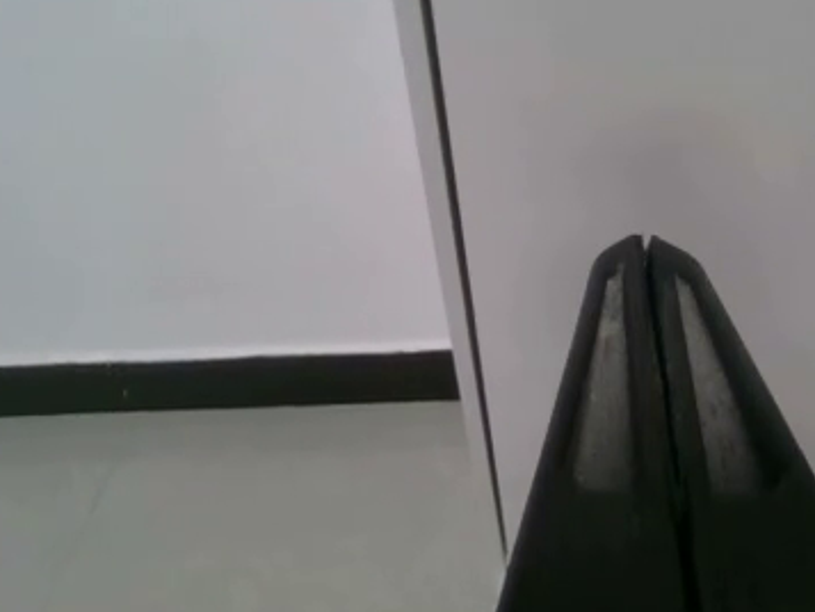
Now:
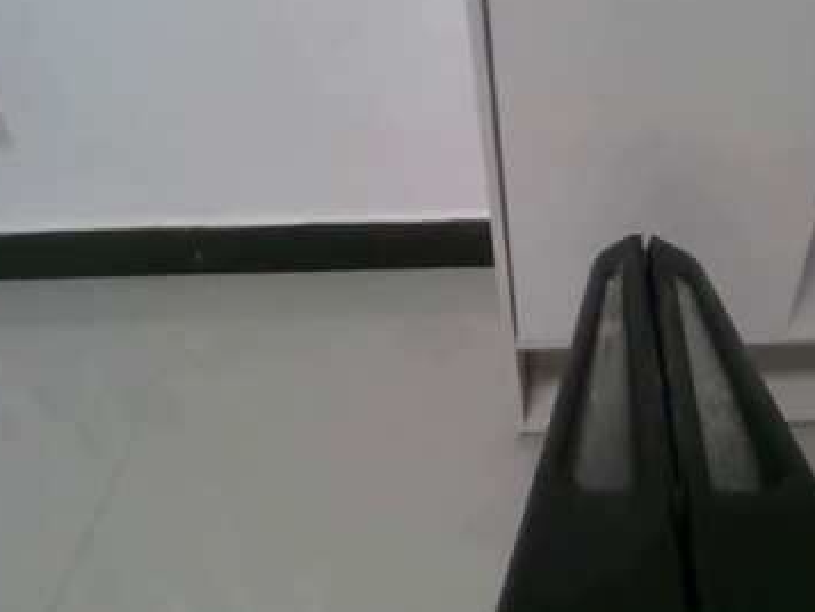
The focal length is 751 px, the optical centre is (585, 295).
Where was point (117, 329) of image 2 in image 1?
[21, 489]
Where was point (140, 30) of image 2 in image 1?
[27, 145]
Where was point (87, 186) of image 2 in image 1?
out of view
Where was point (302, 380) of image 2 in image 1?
[240, 560]
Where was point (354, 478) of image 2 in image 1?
out of view
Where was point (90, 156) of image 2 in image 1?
out of view
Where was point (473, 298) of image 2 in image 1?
[453, 442]
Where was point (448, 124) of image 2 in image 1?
[418, 246]
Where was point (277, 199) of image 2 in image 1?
[214, 330]
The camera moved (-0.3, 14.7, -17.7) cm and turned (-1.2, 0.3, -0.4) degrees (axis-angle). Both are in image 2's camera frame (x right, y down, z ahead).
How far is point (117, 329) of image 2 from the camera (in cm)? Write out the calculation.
Same point in image 1: (21, 489)
Lens distortion: small
Without the rotation = (21, 489) rotated by (1.2, -0.3, 0.4) degrees = (16, 469)
Shift in y = 469 − 329 = 140 px
Pixels from centre = 469 − 295 = 174 px
Depth = (focal length × move down − pixels from centre × move ahead) / shift = (751 × 14.7 − 174 × (-17.7)) / 140 = (11039.7 − (-3079.8)) / 140 = 14119.5 / 140 = 100.9 cm
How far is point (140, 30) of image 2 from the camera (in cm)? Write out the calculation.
Same point in image 1: (27, 145)
Lens distortion: small
Without the rotation = (27, 145) rotated by (1.2, -0.3, 0.4) degrees = (19, 124)
Shift in x = 19 − 140 = -121 px
Pixels from centre = 19 − 585 = -566 px
Depth = (focal length × move right − pixels from centre × move ahead) / shift = (751 × (-0.3) − (-566) × (-17.7)) / (-121) = (-225.3 − 10018.2) / (-121) = -10243.5 / (-121) = 84.7 cm
